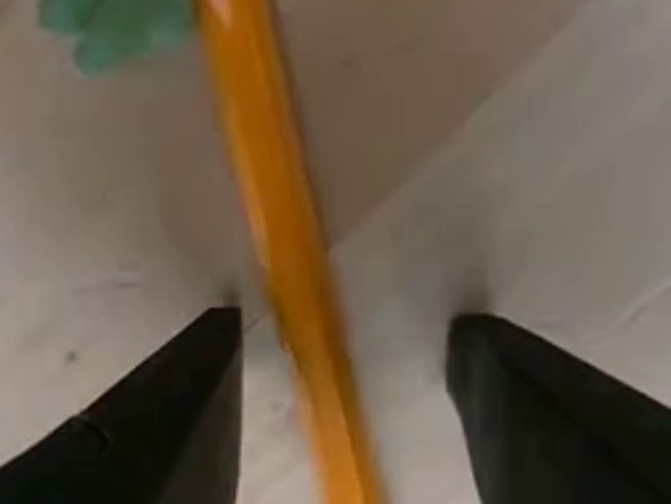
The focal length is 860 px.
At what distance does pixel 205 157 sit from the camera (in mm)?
86

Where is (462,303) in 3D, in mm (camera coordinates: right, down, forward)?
(13, 5, 92)

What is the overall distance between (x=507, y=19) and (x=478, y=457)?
0.048 m

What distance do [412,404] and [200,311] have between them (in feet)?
0.085

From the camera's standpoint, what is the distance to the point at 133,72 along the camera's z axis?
3.22 inches

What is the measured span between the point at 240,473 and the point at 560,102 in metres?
0.056

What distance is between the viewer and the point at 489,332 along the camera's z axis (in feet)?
0.295

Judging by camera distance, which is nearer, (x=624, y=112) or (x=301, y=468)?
(x=624, y=112)

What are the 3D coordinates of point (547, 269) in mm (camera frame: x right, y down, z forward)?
(21, 2, 90)

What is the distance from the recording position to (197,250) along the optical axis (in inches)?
3.56

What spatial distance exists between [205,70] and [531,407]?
0.146 feet

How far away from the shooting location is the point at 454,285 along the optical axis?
9.1cm

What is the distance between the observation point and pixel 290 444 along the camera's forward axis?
0.101 m

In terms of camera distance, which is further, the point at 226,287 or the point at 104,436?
the point at 226,287

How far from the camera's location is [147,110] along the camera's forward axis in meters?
0.083

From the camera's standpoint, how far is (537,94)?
8.2cm
